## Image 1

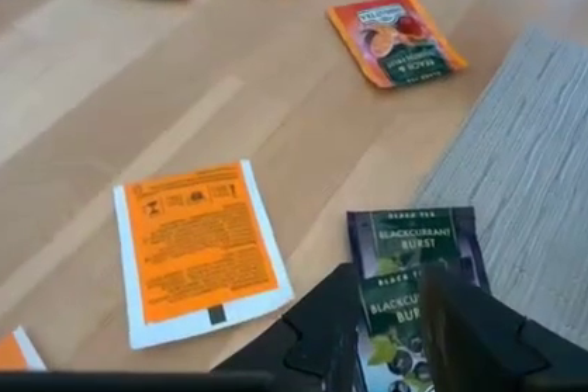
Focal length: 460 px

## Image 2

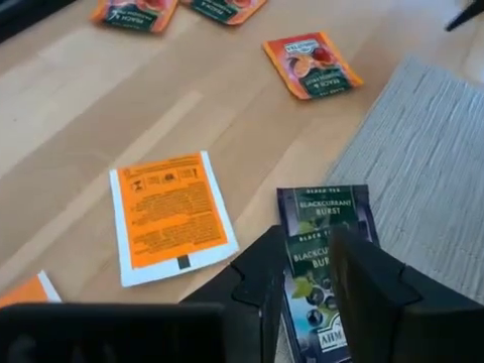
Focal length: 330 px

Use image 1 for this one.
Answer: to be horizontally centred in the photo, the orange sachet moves right.
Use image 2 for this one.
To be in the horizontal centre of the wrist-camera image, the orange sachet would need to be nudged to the right.
